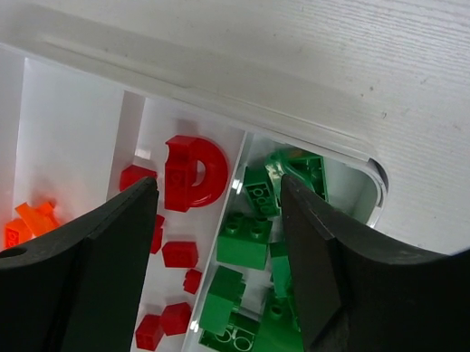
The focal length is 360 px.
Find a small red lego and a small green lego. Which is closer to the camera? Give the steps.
Small red lego: pixel (176, 318), depth: about 27.6 cm
Small green lego: pixel (260, 194), depth: about 22.8 cm
Comparison: 22.8 < 27.6
Closer: small green lego
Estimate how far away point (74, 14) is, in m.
0.253
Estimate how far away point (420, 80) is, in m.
0.216
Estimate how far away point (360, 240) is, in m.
0.079
